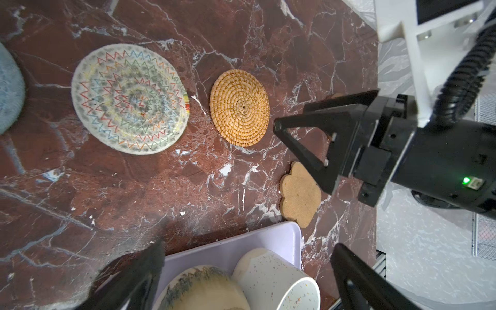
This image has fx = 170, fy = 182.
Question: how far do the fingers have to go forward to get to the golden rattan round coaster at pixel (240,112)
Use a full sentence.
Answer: The forward distance from the fingertips along the gripper's pointing direction to the golden rattan round coaster at pixel (240,112) is 19.8 cm.

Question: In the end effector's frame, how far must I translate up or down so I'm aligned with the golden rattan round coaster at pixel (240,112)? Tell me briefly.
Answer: Shift 2.3 cm up.

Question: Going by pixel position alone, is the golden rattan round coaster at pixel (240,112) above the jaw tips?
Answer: Yes.

